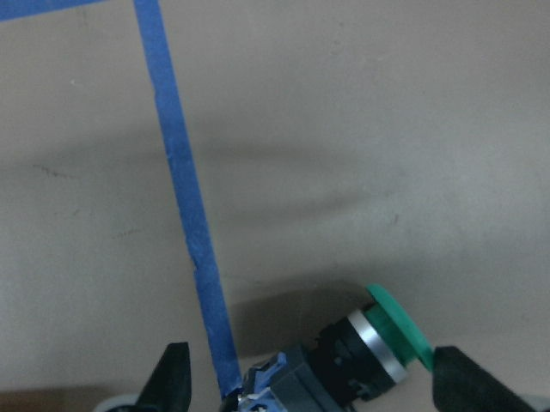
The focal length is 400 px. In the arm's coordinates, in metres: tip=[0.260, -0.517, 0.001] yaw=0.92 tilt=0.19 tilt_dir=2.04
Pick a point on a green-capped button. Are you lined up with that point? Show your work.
Green-capped button: pixel (369, 351)
Where the gripper would land: (308, 350)
Offset right in the picture ≈ 0.020 m
Offset up in the picture ≈ 0.003 m
Picture right, in the arm's axes = (cos(yaw), sin(yaw)) = (cos(0.92), sin(0.92)) = (0.606, 0.796)
Picture up, in the arm's axes = (-sin(yaw), cos(yaw)) = (-0.796, 0.606)
Move = offset right · picture right + offset up · picture up = 0.020 · (0.606, 0.796) + 0.003 · (-0.796, 0.606) = (0.010, 0.018) m
New position = tip + move = (0.260, -0.517) + (0.010, 0.018) = (0.270, -0.499) m
Distance to move = √(0.010² + 0.018²) = 0.021 m
Lined up (within 0.02 m)? 0.021 ≥ 0.02, so no
